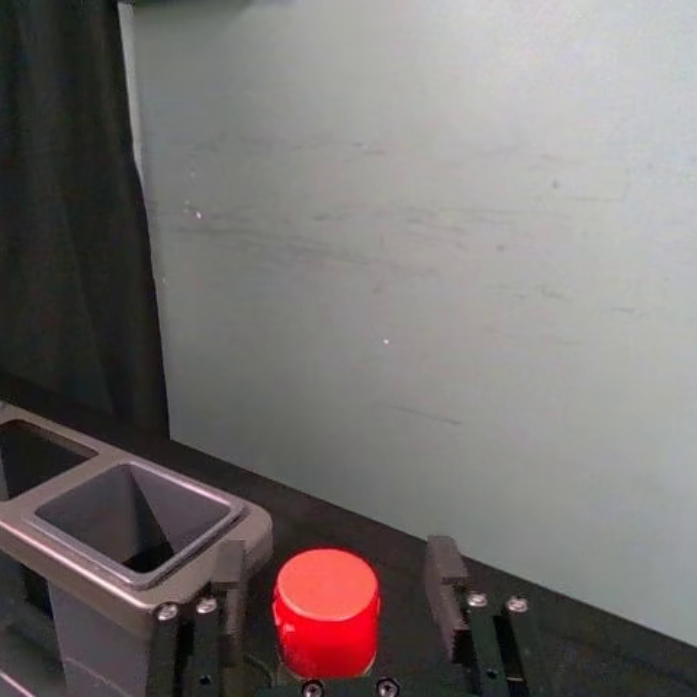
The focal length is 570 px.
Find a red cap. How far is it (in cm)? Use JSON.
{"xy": [324, 606], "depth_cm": 15.3}
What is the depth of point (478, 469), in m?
0.734
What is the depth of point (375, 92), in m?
0.667
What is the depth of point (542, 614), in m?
0.375
